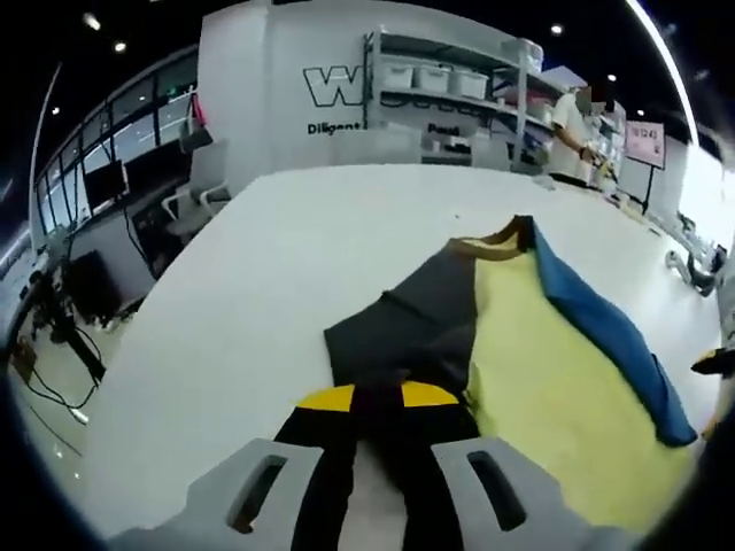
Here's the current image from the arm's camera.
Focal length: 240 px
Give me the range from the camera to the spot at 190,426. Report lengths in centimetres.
8.4 cm
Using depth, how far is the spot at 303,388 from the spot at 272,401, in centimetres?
1.9 cm
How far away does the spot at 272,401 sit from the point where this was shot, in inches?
4.3 in
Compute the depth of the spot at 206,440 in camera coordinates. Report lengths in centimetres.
8.3 cm
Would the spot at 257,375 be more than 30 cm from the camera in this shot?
No
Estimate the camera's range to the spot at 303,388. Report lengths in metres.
0.119 m
